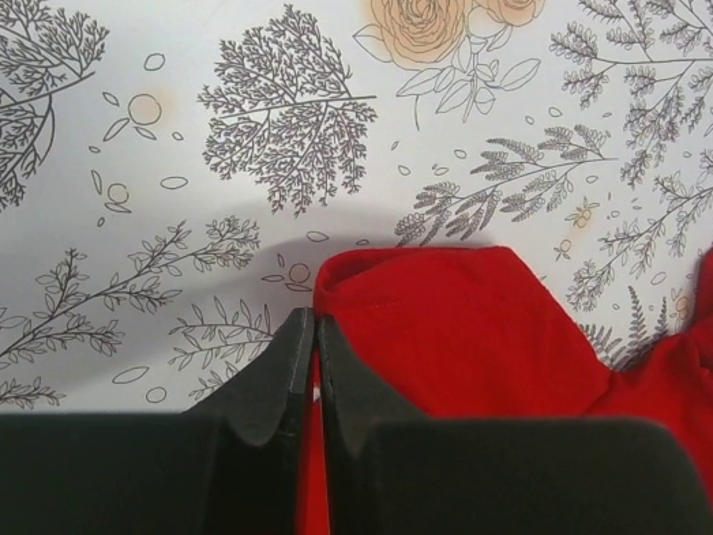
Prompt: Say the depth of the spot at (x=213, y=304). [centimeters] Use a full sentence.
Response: The spot at (x=213, y=304) lies at roughly 17.3 centimetres from the camera.

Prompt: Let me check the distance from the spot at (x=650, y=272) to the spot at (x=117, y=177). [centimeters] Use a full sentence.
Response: The spot at (x=117, y=177) lies at a distance from the spot at (x=650, y=272) of about 24.5 centimetres.

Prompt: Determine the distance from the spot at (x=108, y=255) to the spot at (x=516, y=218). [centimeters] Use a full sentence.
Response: The 3D distance between the spot at (x=108, y=255) and the spot at (x=516, y=218) comes to 15.5 centimetres.

